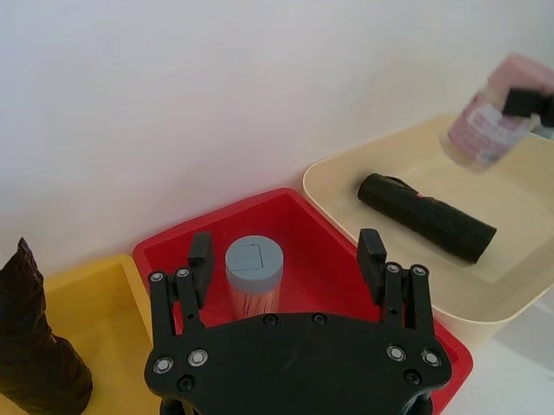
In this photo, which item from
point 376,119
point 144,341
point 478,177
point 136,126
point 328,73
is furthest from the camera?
point 478,177

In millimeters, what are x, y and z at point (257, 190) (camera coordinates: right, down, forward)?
(-23, -24, 390)

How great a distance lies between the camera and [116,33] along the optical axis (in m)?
0.23

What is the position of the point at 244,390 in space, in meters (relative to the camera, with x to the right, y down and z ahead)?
(-0.009, 0.048, 0.091)

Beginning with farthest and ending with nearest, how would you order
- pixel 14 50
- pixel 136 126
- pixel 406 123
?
pixel 406 123 → pixel 136 126 → pixel 14 50

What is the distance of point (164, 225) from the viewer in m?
0.34

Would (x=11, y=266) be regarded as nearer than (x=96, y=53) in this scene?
Yes

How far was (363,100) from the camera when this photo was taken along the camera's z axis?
40.3 centimetres

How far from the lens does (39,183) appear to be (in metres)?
0.26

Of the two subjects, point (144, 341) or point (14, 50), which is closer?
point (14, 50)

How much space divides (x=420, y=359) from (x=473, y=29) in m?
0.49

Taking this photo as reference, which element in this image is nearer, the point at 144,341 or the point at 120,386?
the point at 120,386

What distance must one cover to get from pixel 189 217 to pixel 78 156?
0.12 metres

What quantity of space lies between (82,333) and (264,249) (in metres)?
0.20

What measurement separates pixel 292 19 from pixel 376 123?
195 mm

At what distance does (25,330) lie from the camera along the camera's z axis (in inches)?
8.09

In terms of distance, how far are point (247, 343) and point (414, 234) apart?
0.38 m

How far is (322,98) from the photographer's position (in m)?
0.37

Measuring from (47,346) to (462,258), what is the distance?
41.3 cm

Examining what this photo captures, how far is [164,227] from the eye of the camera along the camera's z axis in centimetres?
34.6

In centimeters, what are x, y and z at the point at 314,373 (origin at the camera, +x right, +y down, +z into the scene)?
(1.0, 4.5, 9.5)

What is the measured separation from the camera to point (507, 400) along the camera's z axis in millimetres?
291

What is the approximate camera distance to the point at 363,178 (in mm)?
484
